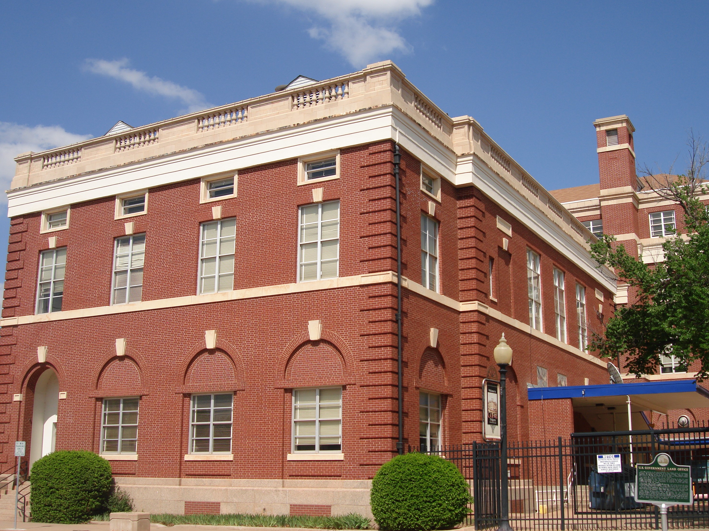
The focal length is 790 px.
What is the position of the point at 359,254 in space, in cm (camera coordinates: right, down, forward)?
(14, -30, 2197)

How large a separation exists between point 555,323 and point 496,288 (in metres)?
7.42

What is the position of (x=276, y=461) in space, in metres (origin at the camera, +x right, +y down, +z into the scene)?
(-2.14, 5.36, 21.68)

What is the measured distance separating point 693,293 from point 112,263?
18.2m

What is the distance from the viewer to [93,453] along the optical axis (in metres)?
24.7

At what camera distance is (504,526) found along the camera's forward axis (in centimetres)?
1577

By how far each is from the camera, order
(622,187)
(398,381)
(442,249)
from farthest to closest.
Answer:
(622,187)
(442,249)
(398,381)

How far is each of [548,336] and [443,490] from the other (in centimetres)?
1445

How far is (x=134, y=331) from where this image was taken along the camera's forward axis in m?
25.4

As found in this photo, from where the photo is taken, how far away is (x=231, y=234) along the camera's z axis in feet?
80.9

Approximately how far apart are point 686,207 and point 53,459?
68.6 feet

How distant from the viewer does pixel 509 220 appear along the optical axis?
96.9 ft

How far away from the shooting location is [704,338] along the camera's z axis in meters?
20.7

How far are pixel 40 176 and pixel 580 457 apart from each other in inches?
881

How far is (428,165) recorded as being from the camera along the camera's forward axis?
24.3 m

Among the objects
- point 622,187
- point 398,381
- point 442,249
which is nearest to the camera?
point 398,381

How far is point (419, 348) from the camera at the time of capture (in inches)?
880

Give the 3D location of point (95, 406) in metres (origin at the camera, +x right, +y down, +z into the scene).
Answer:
(-8.35, 4.56, 25.61)

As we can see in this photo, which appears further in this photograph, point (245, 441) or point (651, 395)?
point (651, 395)

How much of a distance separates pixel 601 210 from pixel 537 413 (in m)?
29.4

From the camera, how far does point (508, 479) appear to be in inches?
839

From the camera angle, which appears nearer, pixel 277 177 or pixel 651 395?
pixel 277 177

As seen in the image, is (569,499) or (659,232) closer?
(569,499)
